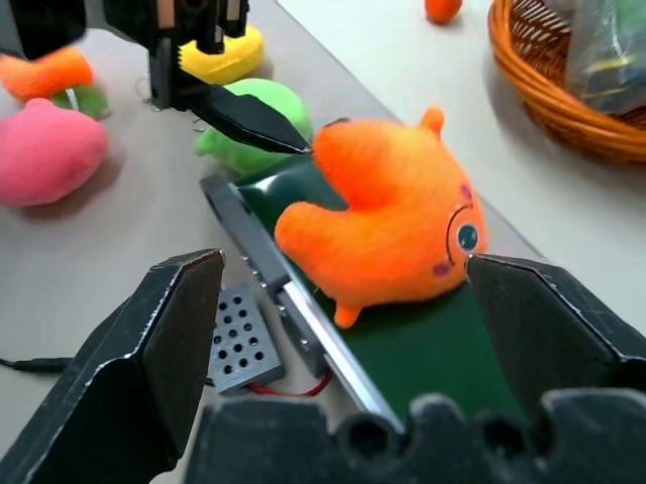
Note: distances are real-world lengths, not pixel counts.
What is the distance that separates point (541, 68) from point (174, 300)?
1.435ft

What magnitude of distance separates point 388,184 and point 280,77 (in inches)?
10.62

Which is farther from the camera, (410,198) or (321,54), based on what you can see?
(321,54)

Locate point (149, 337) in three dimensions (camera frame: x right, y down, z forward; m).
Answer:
(-0.025, 0.015, 0.060)

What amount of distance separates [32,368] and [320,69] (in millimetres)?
362

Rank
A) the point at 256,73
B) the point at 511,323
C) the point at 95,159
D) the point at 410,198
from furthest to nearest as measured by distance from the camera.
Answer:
the point at 256,73 → the point at 95,159 → the point at 410,198 → the point at 511,323

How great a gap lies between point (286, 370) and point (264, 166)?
0.147 metres

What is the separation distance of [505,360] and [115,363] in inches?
2.98

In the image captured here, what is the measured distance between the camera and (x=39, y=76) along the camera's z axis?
0.332 m

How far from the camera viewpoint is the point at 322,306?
0.217m

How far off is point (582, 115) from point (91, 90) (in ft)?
1.353

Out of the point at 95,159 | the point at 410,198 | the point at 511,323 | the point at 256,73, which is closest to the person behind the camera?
the point at 511,323

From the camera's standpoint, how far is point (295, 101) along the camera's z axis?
0.327m

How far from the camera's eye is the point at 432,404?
51 mm

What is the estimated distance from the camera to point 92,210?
1.014 feet

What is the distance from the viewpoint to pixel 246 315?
0.832 feet

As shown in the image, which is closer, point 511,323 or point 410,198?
point 511,323

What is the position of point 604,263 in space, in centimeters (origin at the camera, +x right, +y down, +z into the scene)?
(22.0, 1.8, 30.4)

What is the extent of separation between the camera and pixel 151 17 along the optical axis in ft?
0.567

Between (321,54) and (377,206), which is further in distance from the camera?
(321,54)

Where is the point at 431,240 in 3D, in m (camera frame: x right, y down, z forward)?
(0.055, 0.000, 0.191)

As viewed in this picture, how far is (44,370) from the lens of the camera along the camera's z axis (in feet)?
0.803

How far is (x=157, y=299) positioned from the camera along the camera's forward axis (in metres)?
0.067
